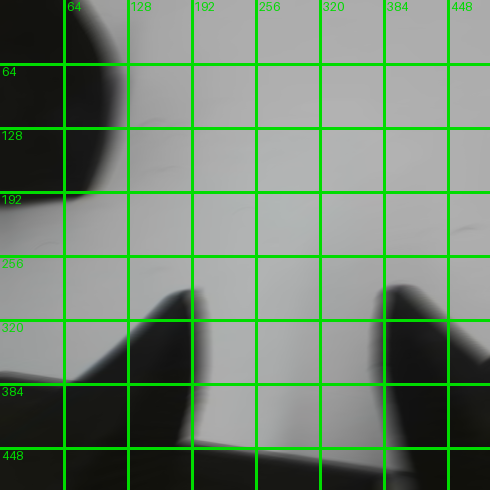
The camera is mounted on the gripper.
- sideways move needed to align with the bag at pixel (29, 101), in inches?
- 6.9 inches left
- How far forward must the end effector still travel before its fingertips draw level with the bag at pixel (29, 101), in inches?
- about 10.1 inches
